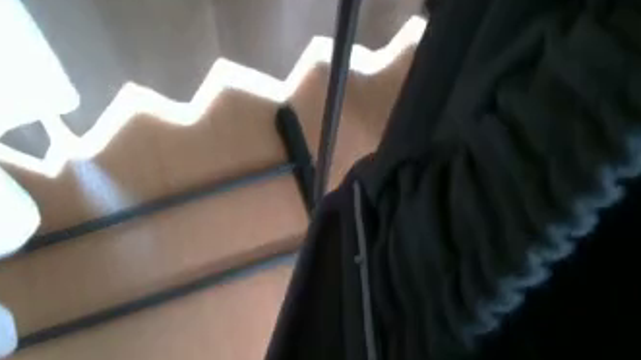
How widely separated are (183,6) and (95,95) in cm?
25.3

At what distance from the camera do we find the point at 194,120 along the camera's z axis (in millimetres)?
1229

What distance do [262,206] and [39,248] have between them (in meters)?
0.39

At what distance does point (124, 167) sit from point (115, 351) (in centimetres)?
33.4

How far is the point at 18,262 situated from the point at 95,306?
159 millimetres

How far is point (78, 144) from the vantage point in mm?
1179

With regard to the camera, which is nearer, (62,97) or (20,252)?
(62,97)

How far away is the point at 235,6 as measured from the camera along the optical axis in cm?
104.3

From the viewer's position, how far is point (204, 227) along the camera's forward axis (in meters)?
1.14

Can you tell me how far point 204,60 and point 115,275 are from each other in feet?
1.35

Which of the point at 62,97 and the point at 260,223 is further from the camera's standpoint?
the point at 260,223

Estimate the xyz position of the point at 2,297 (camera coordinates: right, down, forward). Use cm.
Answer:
(-53.6, 19.8, 106.8)

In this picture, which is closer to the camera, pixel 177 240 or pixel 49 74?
pixel 49 74

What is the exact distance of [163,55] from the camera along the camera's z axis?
1025mm

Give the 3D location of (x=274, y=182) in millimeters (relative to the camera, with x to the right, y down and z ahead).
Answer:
(-86, 6, 1186)

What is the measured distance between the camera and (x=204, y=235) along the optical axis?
1137 millimetres

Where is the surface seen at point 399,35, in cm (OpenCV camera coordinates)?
(15.9, -28.8, 129.9)

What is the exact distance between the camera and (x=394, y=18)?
1183 millimetres

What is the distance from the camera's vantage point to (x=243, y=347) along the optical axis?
3.507 ft

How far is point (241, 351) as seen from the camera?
1.07 m

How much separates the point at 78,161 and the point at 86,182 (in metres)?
0.05
